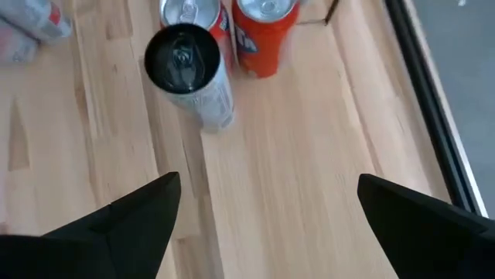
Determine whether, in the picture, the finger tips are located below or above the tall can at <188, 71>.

The finger tips appear below the tall can at <188, 71> in the picture.

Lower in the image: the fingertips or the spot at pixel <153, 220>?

In the image, the spot at pixel <153, 220> appears lower than the fingertips.

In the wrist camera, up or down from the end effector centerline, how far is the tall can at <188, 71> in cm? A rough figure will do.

Shift 4 cm up to line up.

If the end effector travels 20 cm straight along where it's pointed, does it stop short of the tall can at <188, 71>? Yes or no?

No.

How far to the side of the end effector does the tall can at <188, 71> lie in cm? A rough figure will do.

Around 6 cm to the left.

